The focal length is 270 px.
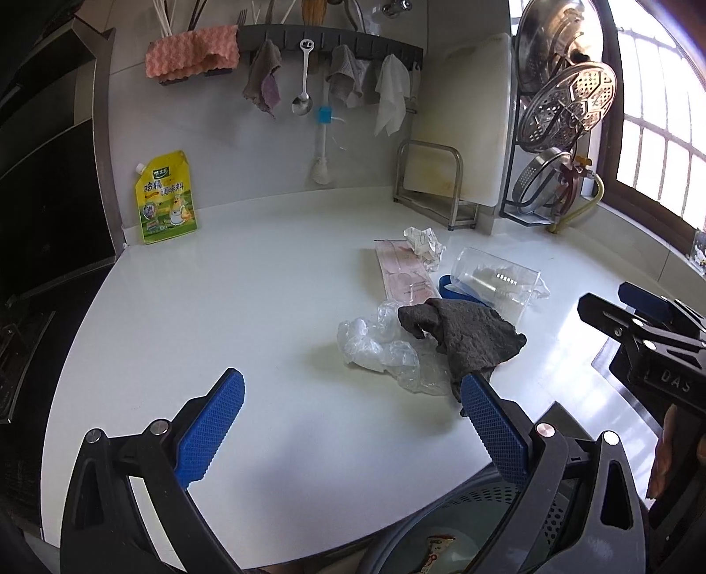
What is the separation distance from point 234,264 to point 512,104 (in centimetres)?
56.0

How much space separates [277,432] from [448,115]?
2.018 ft

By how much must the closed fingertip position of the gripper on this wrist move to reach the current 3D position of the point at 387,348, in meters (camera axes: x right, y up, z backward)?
(0.026, -0.006, -0.076)

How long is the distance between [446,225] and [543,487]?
546 mm

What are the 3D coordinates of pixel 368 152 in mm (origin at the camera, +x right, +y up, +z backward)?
(37, 343, -586)

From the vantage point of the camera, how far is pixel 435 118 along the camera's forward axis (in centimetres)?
49.1

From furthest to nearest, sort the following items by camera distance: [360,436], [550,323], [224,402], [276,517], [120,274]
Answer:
[120,274] → [550,323] → [360,436] → [276,517] → [224,402]

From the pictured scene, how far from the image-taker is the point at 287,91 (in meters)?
0.43

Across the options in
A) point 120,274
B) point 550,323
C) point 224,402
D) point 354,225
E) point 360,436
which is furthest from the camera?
point 354,225

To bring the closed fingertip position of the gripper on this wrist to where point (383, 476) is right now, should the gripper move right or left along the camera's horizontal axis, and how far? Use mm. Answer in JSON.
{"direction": "right", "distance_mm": 20}

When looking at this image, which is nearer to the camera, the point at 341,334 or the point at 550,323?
the point at 341,334

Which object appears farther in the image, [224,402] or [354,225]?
[354,225]

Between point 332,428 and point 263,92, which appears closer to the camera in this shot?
point 332,428

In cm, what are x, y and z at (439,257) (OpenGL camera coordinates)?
(11.6, 5.1, -34.9)

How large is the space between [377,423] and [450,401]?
6.3cm

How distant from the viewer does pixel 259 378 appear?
0.686 feet

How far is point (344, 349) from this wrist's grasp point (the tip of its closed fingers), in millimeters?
82

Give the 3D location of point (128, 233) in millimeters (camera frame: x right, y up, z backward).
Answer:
(-487, 133, -425)

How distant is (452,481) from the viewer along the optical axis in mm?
141

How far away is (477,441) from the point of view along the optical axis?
0.543 ft

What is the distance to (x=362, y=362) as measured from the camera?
0.697ft

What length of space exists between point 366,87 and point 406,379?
1.945 feet

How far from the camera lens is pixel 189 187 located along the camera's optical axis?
446mm

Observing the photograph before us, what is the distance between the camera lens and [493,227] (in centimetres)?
51.1

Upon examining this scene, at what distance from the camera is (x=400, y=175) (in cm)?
63.1

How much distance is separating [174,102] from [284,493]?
2.064ft

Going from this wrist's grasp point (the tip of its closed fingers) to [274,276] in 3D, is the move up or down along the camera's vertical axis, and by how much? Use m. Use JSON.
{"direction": "up", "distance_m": 0.059}
